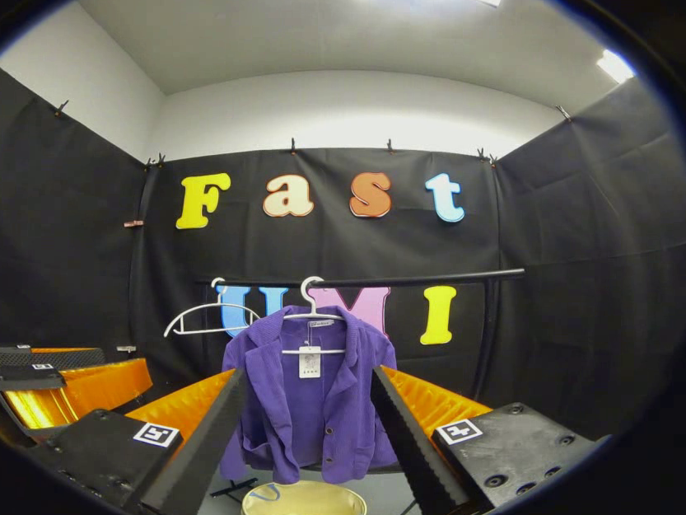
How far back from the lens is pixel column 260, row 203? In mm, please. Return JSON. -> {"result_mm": 1139}
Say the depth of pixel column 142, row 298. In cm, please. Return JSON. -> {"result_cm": 98.2}
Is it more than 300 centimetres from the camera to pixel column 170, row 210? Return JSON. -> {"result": false}
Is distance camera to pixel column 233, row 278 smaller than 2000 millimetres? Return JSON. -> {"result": true}
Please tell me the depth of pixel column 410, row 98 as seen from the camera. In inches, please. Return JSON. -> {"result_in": 67.5}
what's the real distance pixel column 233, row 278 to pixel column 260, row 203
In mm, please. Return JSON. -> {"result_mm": 407}
